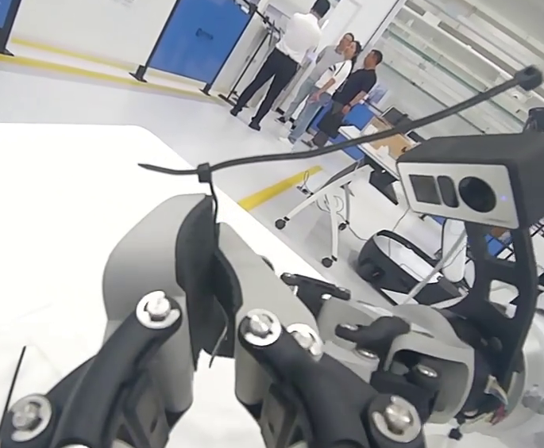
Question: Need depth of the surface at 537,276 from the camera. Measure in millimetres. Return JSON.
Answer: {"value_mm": 206}

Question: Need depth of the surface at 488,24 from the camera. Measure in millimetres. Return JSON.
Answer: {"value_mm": 5064}

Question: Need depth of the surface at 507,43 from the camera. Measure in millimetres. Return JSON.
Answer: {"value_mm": 5024}

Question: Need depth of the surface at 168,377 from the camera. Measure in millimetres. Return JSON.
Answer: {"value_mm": 87}

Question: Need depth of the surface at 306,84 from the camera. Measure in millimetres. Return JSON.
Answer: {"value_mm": 4502}

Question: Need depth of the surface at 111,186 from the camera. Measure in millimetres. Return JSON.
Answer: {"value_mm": 521}

